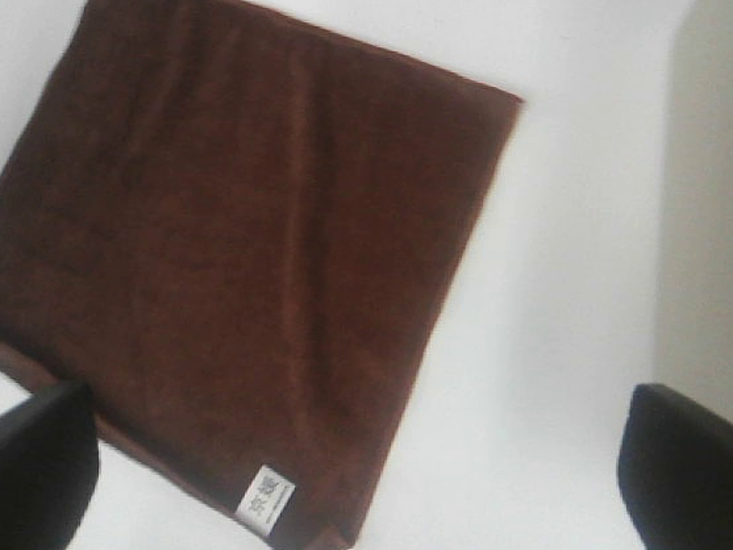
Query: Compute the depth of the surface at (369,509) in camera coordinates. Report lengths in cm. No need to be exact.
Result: 40 cm.
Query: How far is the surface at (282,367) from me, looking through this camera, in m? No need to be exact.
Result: 0.41 m.
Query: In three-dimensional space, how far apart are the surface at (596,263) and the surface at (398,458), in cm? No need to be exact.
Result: 17 cm.
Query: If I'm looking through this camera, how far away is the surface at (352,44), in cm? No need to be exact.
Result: 43 cm.
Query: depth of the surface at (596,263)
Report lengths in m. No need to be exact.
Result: 0.40 m.
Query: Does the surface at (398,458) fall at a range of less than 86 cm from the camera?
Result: Yes.
